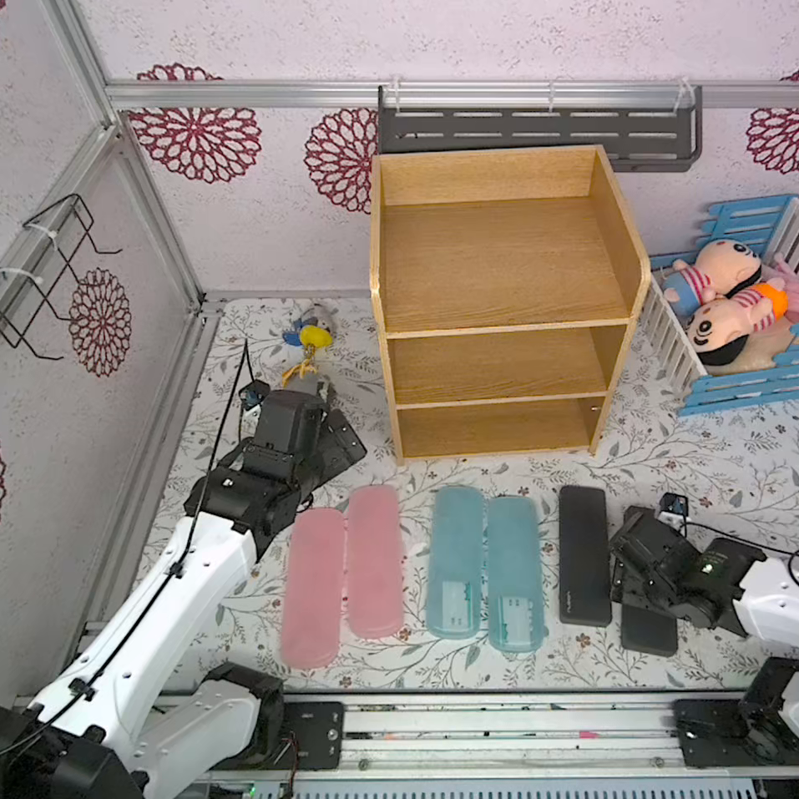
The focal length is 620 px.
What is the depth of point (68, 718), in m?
0.404
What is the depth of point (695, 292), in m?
1.092
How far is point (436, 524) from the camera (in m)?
0.927
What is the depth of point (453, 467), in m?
0.996
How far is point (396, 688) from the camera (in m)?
0.796
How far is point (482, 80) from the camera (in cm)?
94.9
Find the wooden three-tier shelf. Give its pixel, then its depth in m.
(510, 289), 0.805 m
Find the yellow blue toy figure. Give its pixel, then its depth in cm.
(305, 331), 113.1 cm
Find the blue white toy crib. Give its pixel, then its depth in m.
(766, 304), 0.997 m
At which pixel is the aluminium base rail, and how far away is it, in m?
(590, 741), 0.760 m
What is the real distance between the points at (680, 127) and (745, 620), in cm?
70.1
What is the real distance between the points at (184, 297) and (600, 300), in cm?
86.3
